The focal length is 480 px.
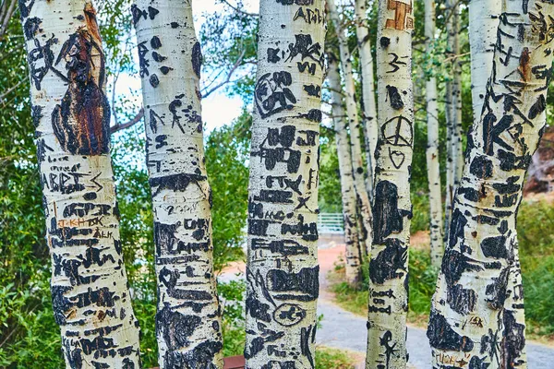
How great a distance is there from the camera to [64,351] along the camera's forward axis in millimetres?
1910

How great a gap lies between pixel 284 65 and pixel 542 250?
427 inches

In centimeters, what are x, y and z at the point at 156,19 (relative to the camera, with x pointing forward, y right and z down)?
(208, -52, -72)

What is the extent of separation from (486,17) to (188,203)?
2670mm

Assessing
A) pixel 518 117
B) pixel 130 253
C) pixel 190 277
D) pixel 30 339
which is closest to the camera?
pixel 518 117

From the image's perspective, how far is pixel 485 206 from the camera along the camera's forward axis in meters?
1.75

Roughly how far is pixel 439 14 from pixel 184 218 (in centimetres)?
1052

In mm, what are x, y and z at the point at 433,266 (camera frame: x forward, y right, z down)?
(9719, 3182, 1662)

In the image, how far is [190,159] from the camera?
2088 millimetres

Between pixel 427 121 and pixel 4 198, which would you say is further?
pixel 427 121

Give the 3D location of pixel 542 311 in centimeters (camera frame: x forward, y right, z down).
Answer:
(749, 416, 199)

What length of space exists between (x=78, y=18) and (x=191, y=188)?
803mm

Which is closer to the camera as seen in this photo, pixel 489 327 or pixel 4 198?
pixel 489 327

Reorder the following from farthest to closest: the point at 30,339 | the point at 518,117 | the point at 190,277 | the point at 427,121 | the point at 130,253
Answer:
the point at 427,121
the point at 130,253
the point at 30,339
the point at 190,277
the point at 518,117

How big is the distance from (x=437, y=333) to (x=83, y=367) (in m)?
1.38

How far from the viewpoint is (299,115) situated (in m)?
1.91

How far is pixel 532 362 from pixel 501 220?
5.10m

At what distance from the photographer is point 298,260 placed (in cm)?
187

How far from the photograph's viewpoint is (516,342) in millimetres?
2955

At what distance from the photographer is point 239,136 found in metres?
7.99

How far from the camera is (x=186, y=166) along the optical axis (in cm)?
207

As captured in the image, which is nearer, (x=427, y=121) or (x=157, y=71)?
(x=157, y=71)

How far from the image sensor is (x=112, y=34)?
5242 millimetres
